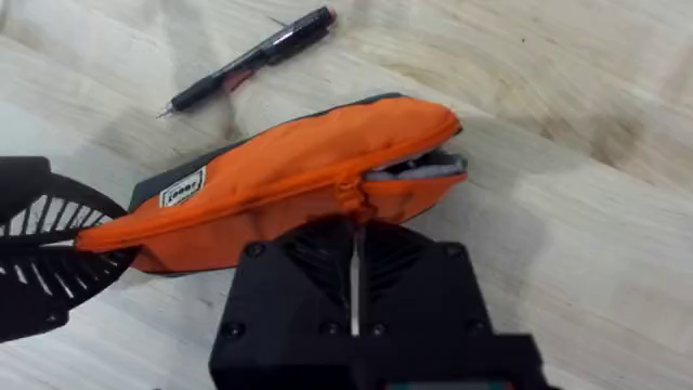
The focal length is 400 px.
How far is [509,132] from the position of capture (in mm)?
264

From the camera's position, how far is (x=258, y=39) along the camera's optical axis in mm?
277

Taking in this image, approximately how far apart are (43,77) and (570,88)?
0.377 metres

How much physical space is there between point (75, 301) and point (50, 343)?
7.05 inches

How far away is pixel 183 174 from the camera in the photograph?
26.1 cm

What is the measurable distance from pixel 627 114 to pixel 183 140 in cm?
30.3

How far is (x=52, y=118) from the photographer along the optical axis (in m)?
0.302

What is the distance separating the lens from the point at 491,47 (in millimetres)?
260

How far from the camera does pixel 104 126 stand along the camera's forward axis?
297 millimetres

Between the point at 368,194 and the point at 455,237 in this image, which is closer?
the point at 368,194

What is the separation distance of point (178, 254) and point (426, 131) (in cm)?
15.9

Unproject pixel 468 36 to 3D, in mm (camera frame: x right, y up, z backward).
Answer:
(77, 101, -261)

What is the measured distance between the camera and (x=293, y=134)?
0.706ft

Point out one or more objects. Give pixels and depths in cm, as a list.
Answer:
- pen (249, 60): 27.2 cm
- bag (292, 178): 20.0 cm

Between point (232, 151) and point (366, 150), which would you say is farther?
point (232, 151)

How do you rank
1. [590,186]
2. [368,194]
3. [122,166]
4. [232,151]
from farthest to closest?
[122,166] → [590,186] → [232,151] → [368,194]

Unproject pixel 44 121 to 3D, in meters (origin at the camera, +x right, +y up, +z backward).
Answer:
(-0.234, 0.052, -0.303)

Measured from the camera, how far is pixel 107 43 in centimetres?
29.1
